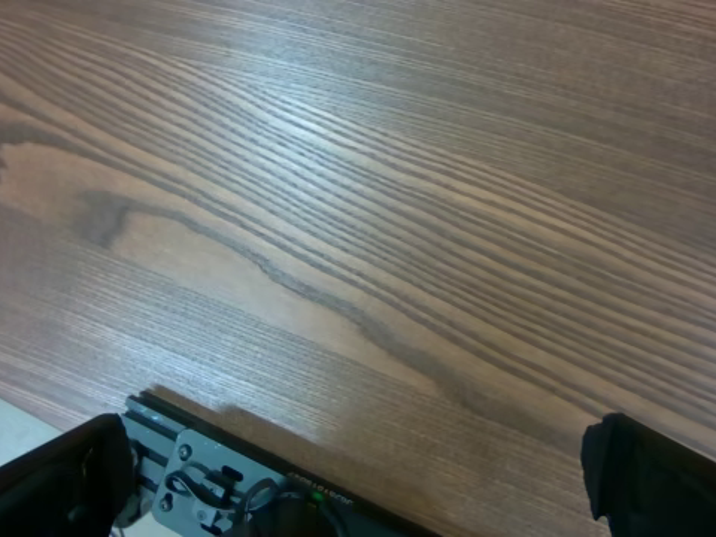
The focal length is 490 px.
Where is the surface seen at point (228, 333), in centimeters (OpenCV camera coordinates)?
(-9.2, 4.6, 34.6)

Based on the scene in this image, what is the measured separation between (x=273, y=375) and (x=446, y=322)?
0.410 ft

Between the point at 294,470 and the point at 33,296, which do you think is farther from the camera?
the point at 33,296

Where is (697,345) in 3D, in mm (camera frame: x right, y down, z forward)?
(204, 46, 285)

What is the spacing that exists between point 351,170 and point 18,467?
0.927 feet

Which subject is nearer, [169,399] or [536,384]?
[536,384]

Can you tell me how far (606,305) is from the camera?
0.972 ft

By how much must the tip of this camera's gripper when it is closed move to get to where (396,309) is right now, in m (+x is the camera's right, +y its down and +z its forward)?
(0.025, -0.007, 0.228)

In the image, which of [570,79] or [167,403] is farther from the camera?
[167,403]

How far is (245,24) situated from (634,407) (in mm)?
369

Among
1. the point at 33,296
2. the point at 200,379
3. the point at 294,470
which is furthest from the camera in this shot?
the point at 33,296

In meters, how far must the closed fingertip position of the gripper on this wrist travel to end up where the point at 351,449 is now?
0.247

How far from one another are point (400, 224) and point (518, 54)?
13.4cm

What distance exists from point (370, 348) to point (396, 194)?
104 mm

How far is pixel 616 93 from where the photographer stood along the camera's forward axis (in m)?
0.299

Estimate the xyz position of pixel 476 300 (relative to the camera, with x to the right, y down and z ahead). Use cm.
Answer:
(7.7, 2.1, 31.3)

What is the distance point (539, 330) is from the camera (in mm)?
304

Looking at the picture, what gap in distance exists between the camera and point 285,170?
13.47 inches

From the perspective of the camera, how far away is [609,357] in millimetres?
295

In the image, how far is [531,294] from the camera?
306mm

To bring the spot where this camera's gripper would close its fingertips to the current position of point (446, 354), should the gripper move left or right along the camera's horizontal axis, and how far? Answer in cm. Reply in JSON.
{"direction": "right", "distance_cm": 5.7}

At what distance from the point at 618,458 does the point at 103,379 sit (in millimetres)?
370

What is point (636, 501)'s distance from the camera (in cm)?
8.2

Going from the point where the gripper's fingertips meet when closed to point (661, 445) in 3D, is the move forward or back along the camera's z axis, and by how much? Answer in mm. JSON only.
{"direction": "back", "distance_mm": 19}

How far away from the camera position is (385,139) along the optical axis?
0.328 m

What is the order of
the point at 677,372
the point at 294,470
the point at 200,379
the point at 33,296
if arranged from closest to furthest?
the point at 677,372 < the point at 294,470 < the point at 200,379 < the point at 33,296

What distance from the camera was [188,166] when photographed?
358mm
